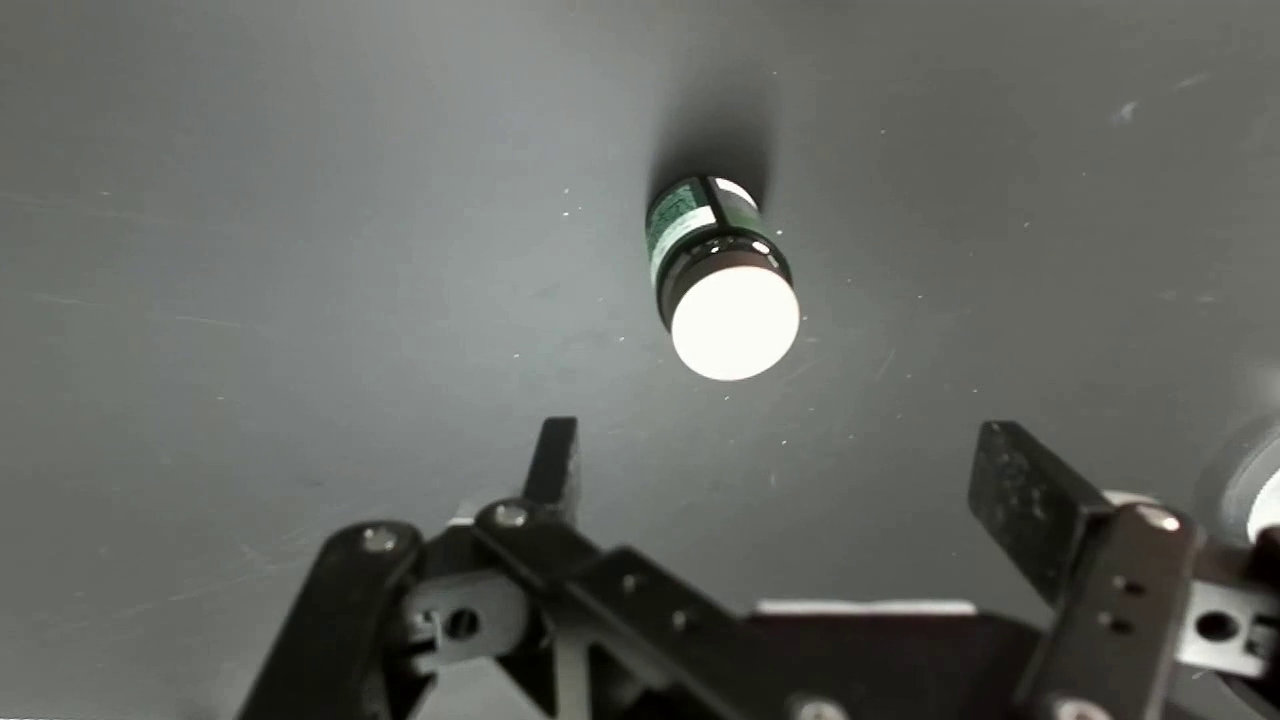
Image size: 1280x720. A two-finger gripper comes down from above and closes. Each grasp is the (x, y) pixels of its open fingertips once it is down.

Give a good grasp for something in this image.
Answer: [[637, 319], [809, 259]]

